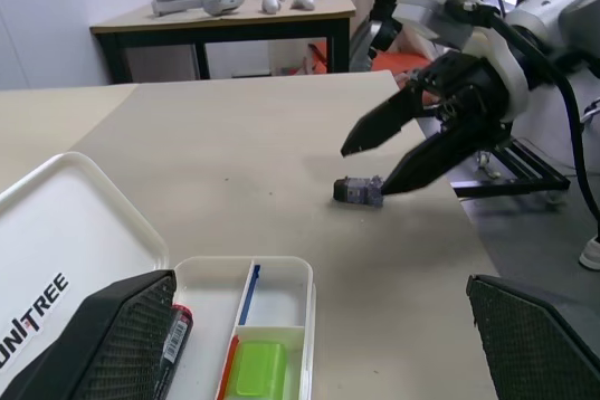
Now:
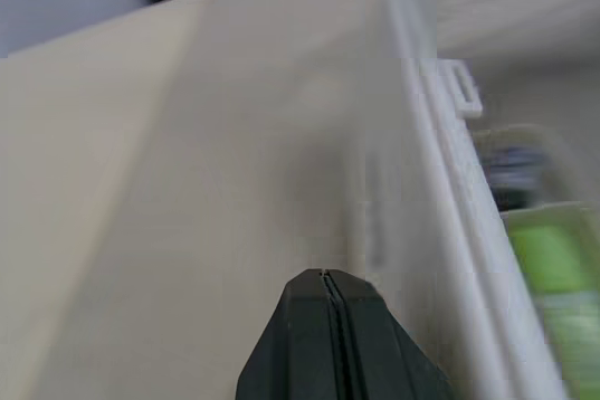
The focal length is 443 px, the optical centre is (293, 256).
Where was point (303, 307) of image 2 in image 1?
on the gripper
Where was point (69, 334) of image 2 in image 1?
out of view
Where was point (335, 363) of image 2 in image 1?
on the gripper
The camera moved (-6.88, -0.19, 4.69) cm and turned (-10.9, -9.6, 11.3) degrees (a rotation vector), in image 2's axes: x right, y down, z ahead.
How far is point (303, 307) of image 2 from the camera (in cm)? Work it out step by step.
Same point in image 1: it moves with the camera, so can't triangulate
Estimated depth ≈ 7.1 cm
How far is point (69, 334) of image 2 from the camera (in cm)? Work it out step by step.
Same point in image 1: out of view, so can't triangulate
Estimated depth ≈ 26.2 cm
